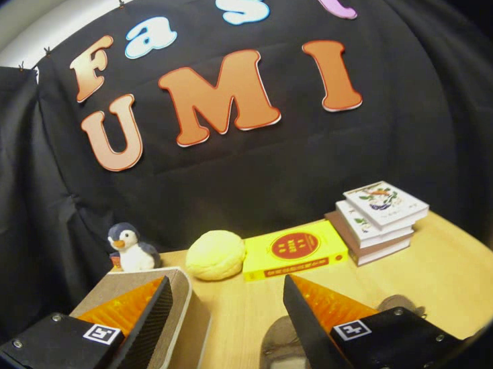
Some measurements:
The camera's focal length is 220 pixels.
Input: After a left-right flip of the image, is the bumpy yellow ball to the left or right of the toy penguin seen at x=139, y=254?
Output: Left.
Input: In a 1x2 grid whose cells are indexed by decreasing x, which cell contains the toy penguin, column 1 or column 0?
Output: Column 1.
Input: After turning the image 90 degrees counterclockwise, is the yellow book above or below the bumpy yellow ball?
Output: Above.
